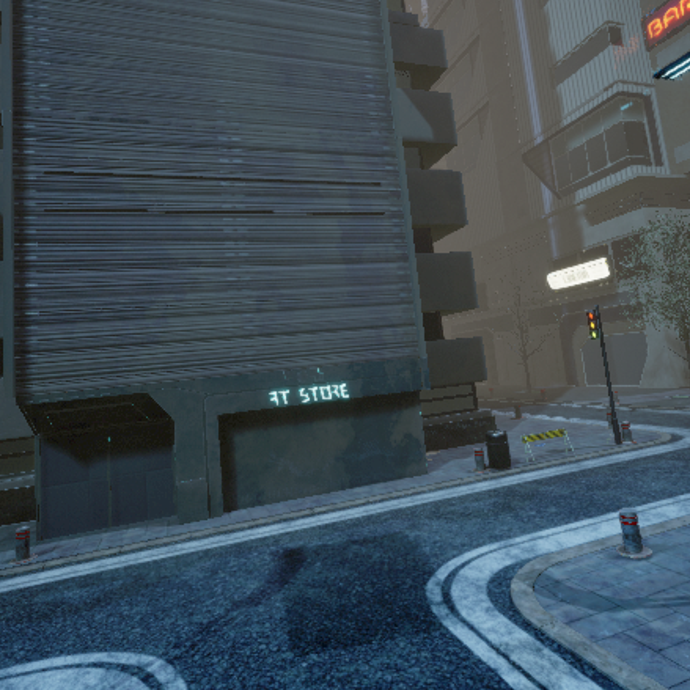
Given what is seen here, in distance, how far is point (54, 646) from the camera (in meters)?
6.67

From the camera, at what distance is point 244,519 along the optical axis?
1106cm

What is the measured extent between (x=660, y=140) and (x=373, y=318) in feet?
87.1

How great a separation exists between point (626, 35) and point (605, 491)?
30.6 m

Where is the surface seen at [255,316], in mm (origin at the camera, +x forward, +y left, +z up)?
(11957, 2097, 726)

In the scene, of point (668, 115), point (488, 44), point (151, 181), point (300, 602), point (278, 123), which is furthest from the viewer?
point (488, 44)

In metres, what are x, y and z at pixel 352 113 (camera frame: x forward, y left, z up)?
(13.06, -0.23, 6.29)

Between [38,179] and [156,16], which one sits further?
[156,16]

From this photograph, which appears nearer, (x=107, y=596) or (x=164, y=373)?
(x=107, y=596)

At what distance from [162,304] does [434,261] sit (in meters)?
9.28

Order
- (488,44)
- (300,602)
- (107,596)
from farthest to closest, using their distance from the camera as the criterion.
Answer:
1. (488,44)
2. (107,596)
3. (300,602)

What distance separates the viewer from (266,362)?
39.3 ft

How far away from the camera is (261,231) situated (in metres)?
12.1

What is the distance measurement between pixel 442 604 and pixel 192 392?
7.05 metres

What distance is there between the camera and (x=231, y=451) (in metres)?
11.9

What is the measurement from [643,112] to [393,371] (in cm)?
2765

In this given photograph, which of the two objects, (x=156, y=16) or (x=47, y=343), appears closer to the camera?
(x=47, y=343)

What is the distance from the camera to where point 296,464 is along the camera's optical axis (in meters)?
12.3

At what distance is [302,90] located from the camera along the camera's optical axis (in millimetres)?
12661

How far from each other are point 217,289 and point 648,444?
1246cm

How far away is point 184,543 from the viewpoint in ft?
33.5

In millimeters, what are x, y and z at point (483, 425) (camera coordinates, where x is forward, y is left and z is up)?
(17033, -4662, -2596)

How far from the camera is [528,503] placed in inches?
400
